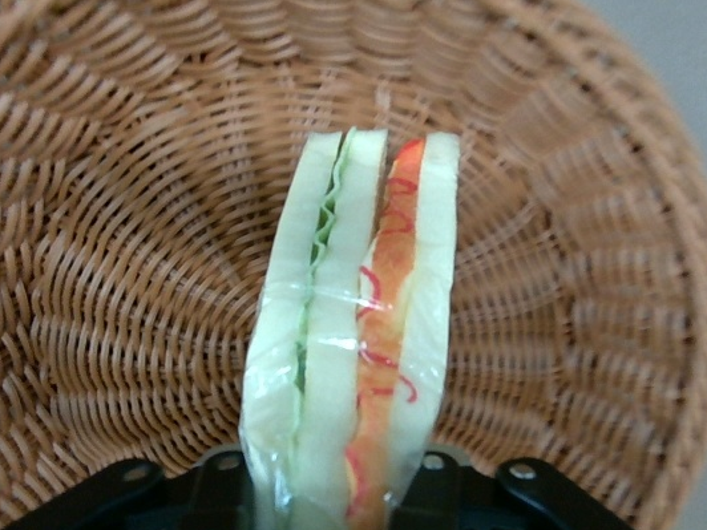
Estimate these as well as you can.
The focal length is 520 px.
Prompt: How far off is the basket at pixel (113, 265) from whoever took this picture? (Unit: centimetres)
Response: About 19.9 cm

Prompt: If I drew a straight line from the sandwich at pixel (352, 316) to the basket at pixel (113, 265), how long would it be? (Unit: centimetres)
Response: About 11.9 cm

Prompt: So is the sandwich at pixel (352, 316) further from the camera than 21 cm, would you say? Yes or no?
Response: No

Prompt: Please tell me the depth of the spot at (456, 0) as seen from the camera. (Unit: centimetres)
Response: About 14.5 cm

Prompt: Measure how far the spot at (140, 461) and the spot at (444, 433) are from each other. (Unit: centimetres)
Response: About 13.4 cm

Prompt: how far away is the spot at (444, 433) from the camera in this shot
(Unit: centimetres)
Response: About 21.8 cm

Prompt: Estimate depth: the spot at (140, 461). (Unit: centimetres)
Response: About 11.9 cm

